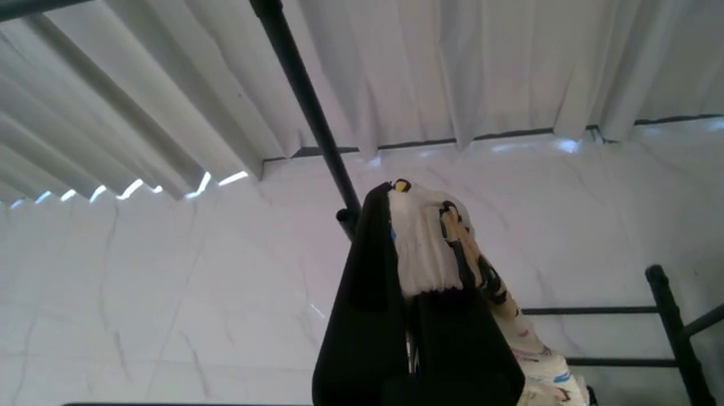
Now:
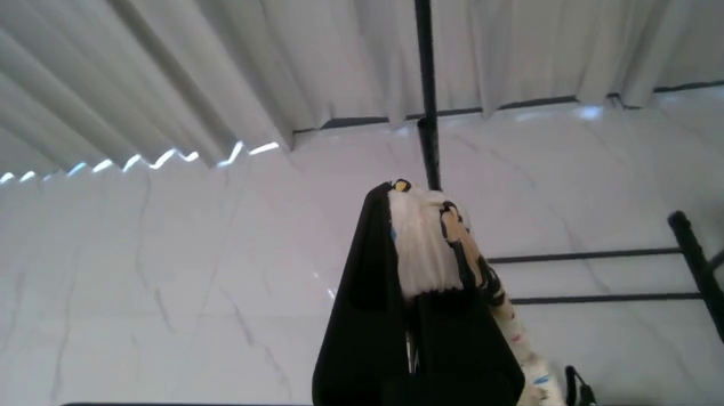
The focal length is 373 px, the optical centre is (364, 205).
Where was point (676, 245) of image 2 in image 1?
[653, 304]
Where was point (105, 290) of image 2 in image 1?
[65, 331]
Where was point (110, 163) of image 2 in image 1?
[75, 194]
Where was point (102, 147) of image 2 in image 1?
[65, 179]
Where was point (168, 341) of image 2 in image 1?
[124, 391]
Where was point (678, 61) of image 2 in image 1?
[661, 94]
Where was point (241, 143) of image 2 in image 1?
[209, 173]
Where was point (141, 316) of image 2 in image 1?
[98, 362]
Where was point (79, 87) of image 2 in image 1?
[35, 119]
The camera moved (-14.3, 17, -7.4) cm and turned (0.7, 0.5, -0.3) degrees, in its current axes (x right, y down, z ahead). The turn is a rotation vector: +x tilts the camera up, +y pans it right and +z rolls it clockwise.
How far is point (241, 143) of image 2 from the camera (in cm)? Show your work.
In image 1: (209, 173)
Lens distortion: small
Without the rotation = (209, 173) rotated by (-0.7, -0.5, 0.3) degrees = (205, 177)
Disparity in x = 205 - 241 = -36 px
Pixels from centre = 205 - 364 = -159 px
Depth = (focal length × move right - pixels from centre × move ahead) / disparity = (373 × (-14.3) - (-159) × (-7.4)) / (-36) = (-5333.9 - 1176.6) / (-36) = -6510.5 / (-36) = 180.8 cm
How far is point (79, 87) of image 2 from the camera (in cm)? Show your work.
In image 1: (35, 119)
Lens distortion: small
Without the rotation = (35, 119) rotated by (-0.7, -0.5, 0.3) degrees = (31, 121)
Disparity in x = 31 - 79 = -48 px
Pixels from centre = 31 - 364 = -333 px
Depth = (focal length × move right - pixels from centre × move ahead) / disparity = (373 × (-14.3) - (-333) × (-7.4)) / (-48) = (-5333.9 - 2464.2) / (-48) = -7798.1 / (-48) = 162.5 cm
